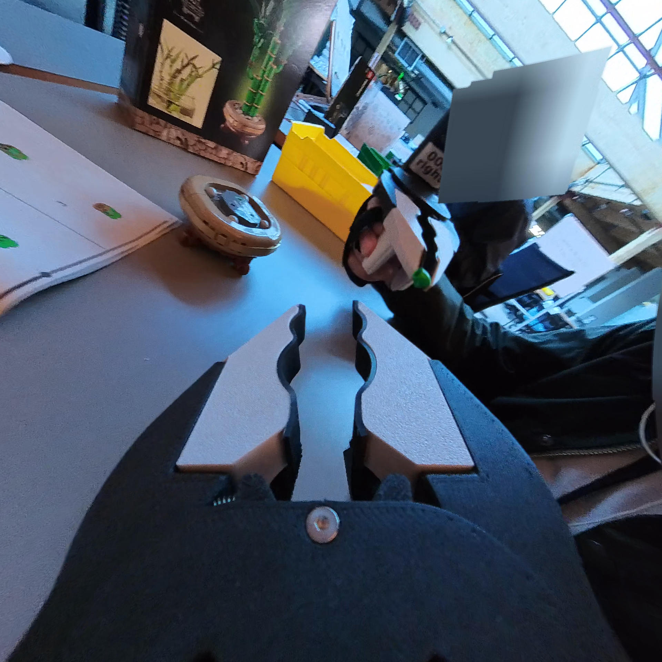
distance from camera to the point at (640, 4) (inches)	156.5
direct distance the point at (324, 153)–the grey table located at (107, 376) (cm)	46.4
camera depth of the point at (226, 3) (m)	0.306
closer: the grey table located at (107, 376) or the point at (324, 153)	grey table located at (107, 376)
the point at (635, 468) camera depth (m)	0.236
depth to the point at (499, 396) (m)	0.376
